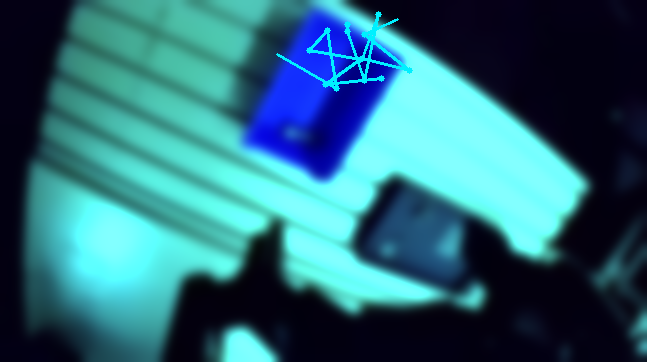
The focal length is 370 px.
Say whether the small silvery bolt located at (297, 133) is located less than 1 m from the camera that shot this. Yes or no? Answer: Yes.
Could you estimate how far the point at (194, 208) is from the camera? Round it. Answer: 0.47 m.
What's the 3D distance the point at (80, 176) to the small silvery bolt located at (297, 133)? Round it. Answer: 0.31 m.
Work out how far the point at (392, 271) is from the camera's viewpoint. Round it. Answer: 0.52 m.
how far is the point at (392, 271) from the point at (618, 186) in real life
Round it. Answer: 1.23 m.
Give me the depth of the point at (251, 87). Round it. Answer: 0.41 m.
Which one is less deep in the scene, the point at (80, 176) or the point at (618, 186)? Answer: The point at (80, 176).
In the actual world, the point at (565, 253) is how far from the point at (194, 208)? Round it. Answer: 2.13 m.
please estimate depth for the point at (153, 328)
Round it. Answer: 0.55 m.
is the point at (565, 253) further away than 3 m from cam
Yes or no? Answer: No.
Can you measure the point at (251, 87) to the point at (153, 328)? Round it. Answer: 0.43 m.
